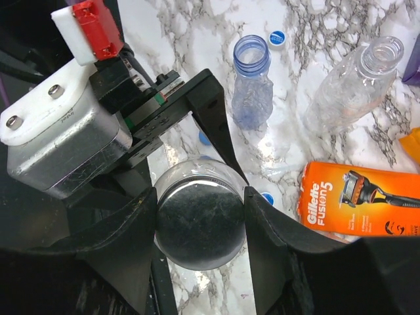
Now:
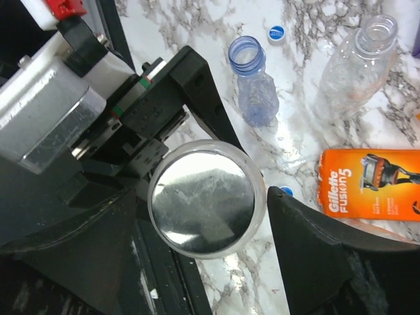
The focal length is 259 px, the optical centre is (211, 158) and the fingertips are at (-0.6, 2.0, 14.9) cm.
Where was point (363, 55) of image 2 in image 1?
[365, 73]
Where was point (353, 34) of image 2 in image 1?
[358, 51]
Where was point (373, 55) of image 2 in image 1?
[375, 75]
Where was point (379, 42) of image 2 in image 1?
[383, 64]
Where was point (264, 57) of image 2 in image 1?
[269, 61]
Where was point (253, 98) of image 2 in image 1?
[247, 100]
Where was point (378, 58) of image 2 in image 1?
[379, 79]
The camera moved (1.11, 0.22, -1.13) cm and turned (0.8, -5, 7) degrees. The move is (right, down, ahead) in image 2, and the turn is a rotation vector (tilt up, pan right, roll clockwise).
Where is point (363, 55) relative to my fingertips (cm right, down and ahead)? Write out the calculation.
In image 1: (365, 73)
Lens distortion: small
Without the rotation = (365, 73) rotated by (-0.8, 5, -7) degrees = (384, 52)
Disparity in x = 384 - 363 = 21 px
Pixels from centre = 384 - 211 = 173 px
Depth = (focal length * move right - pixels from centre * move ahead) / disparity = (259 * 1.11 - 173 * (-1.13)) / 21 = (287.49 - (-195.49)) / 21 = 482.98 / 21 = 23.0 cm
Right of the camera ≈ 13.7 cm
Down from the camera ≈ -9.3 cm
Offset = (right, down, depth) - fingertips = (13.7, -9.3, 23.0) - (-0.6, 2.0, 14.9) = (14.3, -11.3, 8.1) cm
Between the fingers? no
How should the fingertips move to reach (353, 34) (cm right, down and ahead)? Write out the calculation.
In image 1: (358, 51)
Lens distortion: small
Without the rotation = (358, 51) rotated by (-0.8, 5, -7) degrees = (373, 30)
Disparity in x = 373 - 353 = 20 px
Pixels from centre = 373 - 211 = 162 px
Depth = (focal length * move right - pixels from centre * move ahead) / disparity = (259 * 1.11 - 162 * (-1.13)) / 20 = (287.49 - (-183.06)) / 20 = 470.55 / 20 = 23.5 cm
Right of the camera ≈ 13.1 cm
Down from the camera ≈ -11.5 cm
Offset = (right, down, depth) - fingertips = (13.1, -11.5, 23.5) - (-0.6, 2.0, 14.9) = (13.7, -13.5, 8.6) cm
Between the fingers? no
